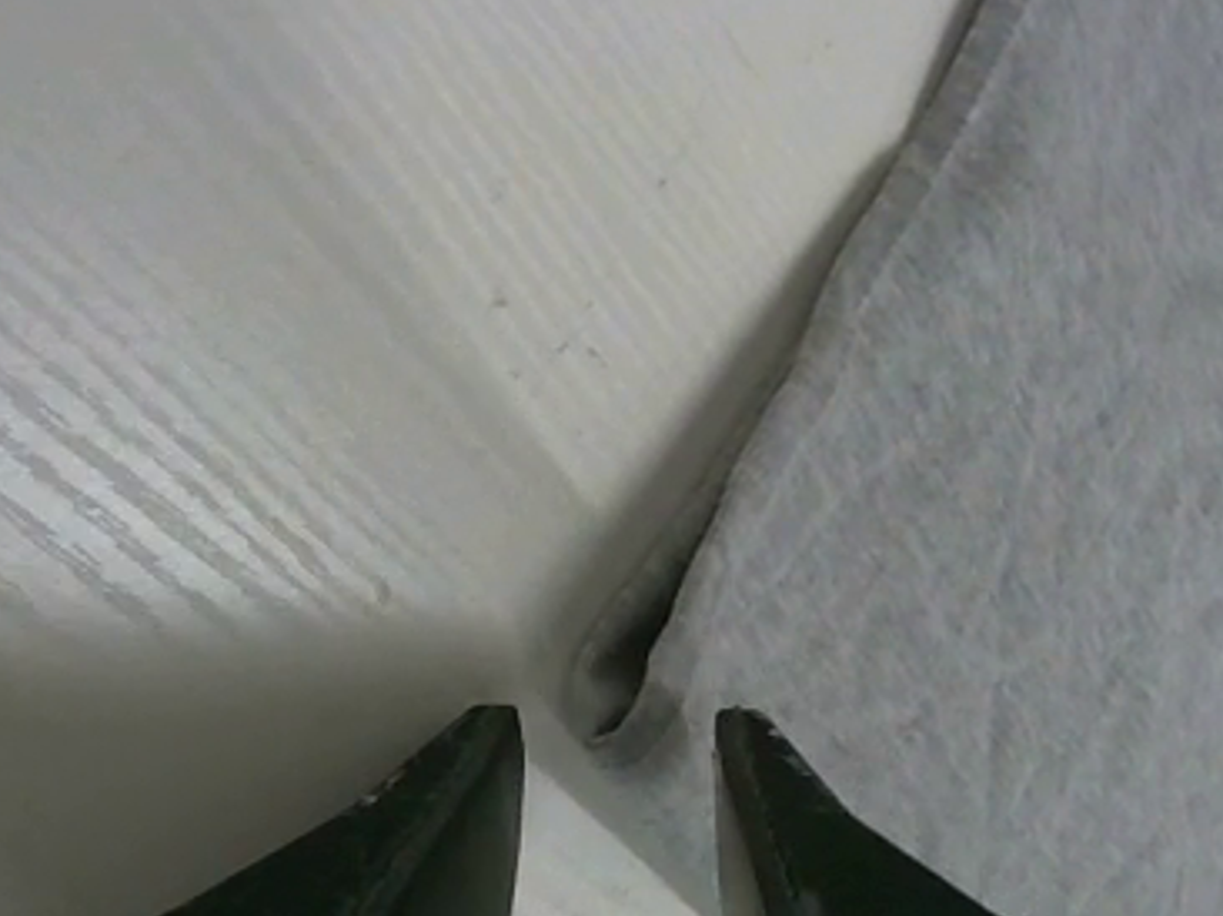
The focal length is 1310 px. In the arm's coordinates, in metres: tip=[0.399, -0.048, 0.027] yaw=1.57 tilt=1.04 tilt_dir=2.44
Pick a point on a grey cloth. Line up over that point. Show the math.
Grey cloth: at (1111, 559)
Where the gripper would land: (530, 719)
Error right in the image ≈ 0.145 m
Error up in the image ≈ 0.005 m
Image right, in the arm's axes = (cos(yaw), sin(yaw)) = (cos(1.57), sin(1.57)) = (0.001, 1.000)
Image up, in the arm's axes = (-sin(yaw), cos(yaw)) = (-1.000, 0.001)
Move = error right · image right + error up · image up = 0.145 · (0.001, 1.000) + 0.005 · (-1.000, 0.001) = (-0.005, 0.145) m
Goal = tip + move = (0.399, -0.048) + (-0.005, 0.145) = (0.394, 0.097) m
Distance to move = √((-0.005)² + 0.145²) = 0.145 m
Lined up before the move (within 0.02 m)? 0.145 ≥ 0.02, so no
